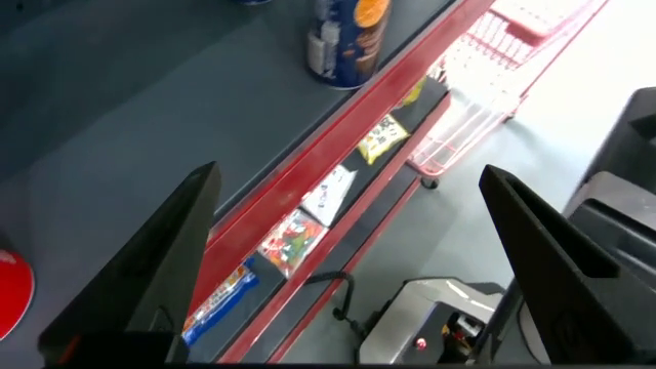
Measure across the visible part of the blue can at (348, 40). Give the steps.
True span ≈ 6.0 cm
Edge pixels: (310, 32), (379, 47)
Span in pixels = √((379 - 310)² + (47 - 32)²) = 71 px
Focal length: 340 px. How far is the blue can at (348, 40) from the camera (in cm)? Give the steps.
Distance = focal length · true span / span in pixels = 340 · 6.0 / 71 = 28.7 cm
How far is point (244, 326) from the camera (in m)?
0.589
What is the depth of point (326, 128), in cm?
29.1
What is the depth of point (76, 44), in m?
0.320
